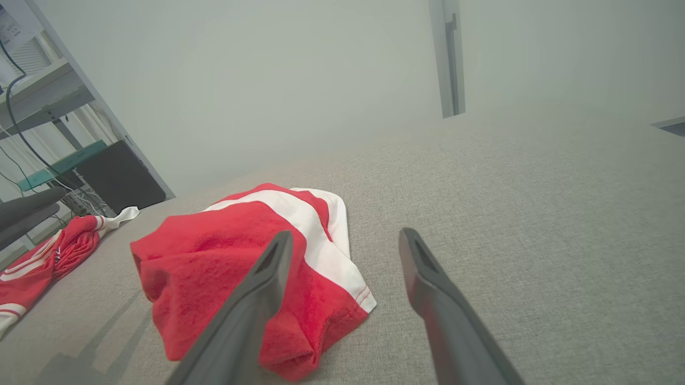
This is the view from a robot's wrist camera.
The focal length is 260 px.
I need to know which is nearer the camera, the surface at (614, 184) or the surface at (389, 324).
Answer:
The surface at (389, 324)
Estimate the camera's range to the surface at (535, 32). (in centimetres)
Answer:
Approximately 61.6 centimetres
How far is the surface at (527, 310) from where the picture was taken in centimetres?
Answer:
Approximately 17.1 centimetres
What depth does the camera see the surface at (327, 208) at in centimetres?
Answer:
Approximately 27.9 centimetres
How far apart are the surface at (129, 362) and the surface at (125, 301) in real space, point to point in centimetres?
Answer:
Approximately 9.2 centimetres
